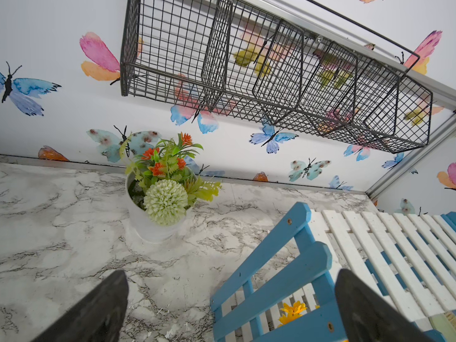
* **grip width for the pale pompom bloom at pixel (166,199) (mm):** 62
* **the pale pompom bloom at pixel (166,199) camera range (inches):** 11.9
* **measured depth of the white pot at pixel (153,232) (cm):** 37.4
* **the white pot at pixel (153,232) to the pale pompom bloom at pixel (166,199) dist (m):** 0.110
